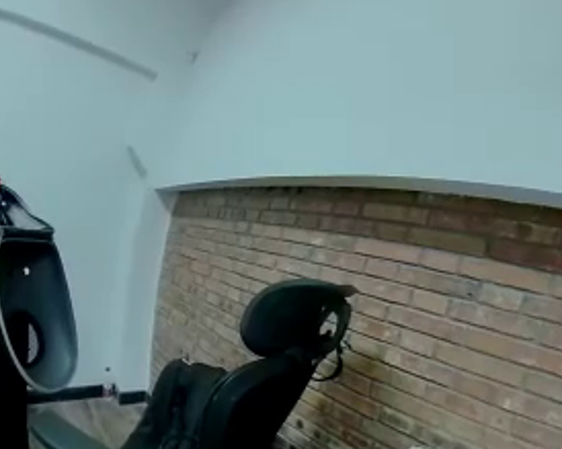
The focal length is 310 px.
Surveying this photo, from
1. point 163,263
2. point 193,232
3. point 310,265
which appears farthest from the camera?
point 163,263

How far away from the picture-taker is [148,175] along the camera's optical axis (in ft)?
7.324

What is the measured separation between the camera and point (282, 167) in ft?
3.790

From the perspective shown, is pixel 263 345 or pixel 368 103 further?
pixel 368 103

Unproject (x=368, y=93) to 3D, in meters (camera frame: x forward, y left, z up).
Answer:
(0.950, -0.234, 0.407)

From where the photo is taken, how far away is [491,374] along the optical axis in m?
0.553

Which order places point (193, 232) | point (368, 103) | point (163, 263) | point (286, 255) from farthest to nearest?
point (163, 263) → point (193, 232) → point (286, 255) → point (368, 103)

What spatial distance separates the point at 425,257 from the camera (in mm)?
793

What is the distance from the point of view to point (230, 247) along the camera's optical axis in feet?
5.137

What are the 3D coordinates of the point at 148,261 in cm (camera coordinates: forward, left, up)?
(219.5, 87.8, -20.6)

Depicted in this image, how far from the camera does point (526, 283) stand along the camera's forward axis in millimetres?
563

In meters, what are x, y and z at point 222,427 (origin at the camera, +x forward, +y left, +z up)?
(0.457, 0.117, -0.309)

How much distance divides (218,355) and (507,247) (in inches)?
51.71

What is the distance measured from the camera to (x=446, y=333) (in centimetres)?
67.8

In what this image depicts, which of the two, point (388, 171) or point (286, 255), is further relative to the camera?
point (286, 255)

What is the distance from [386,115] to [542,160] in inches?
17.74

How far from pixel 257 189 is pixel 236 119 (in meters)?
0.334

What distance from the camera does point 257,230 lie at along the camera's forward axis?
1429 mm

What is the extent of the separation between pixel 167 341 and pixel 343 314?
1635 millimetres

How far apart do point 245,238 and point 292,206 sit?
31.2cm

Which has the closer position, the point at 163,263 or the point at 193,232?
the point at 193,232

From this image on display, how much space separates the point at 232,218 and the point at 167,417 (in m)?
0.918

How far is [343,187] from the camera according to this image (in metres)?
1.111
